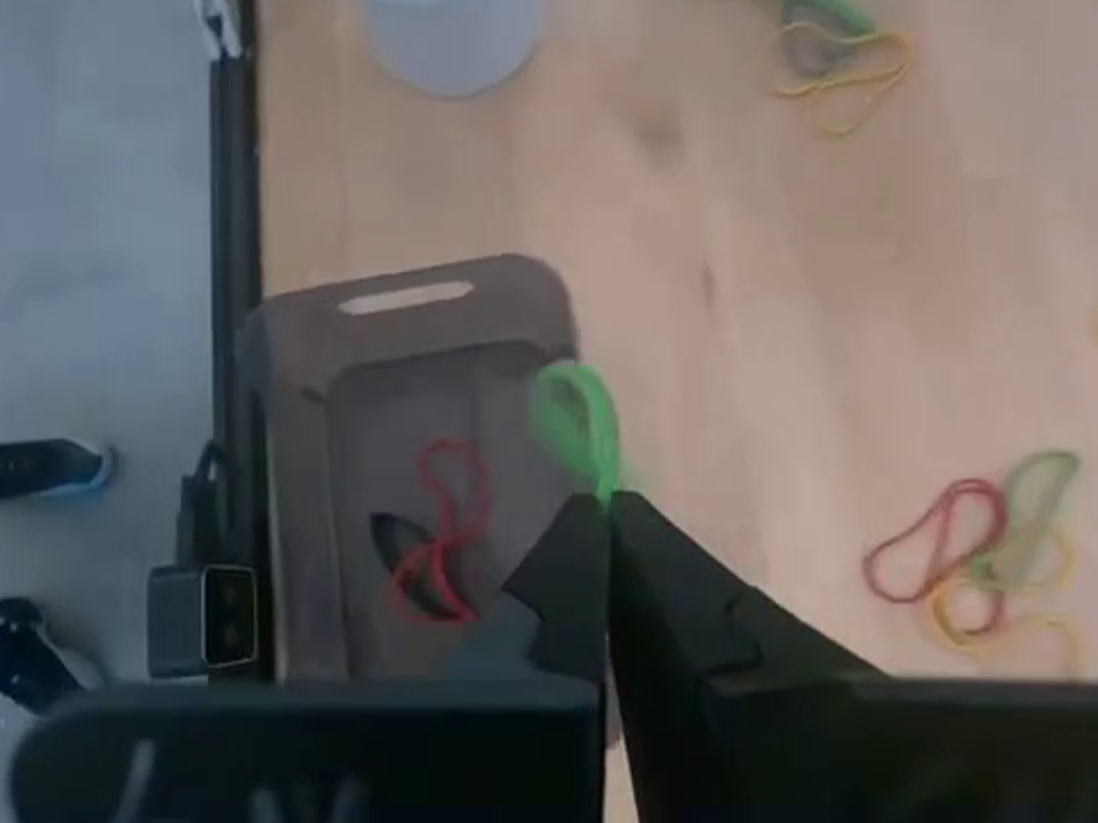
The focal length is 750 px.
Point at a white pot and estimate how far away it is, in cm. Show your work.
Pixel: (454, 44)
Opposite edges: (371, 49), (531, 49)
Apparent size = 531 - 371 = 160 px
Real size ≈ 8.7 cm
Depth = focal length × real size / apparent size = 750 × 8.7 / 160 = 40.8 cm
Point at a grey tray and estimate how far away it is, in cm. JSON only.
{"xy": [378, 380], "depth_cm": 38.1}
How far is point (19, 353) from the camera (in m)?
1.196
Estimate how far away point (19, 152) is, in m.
1.279
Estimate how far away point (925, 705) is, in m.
0.036
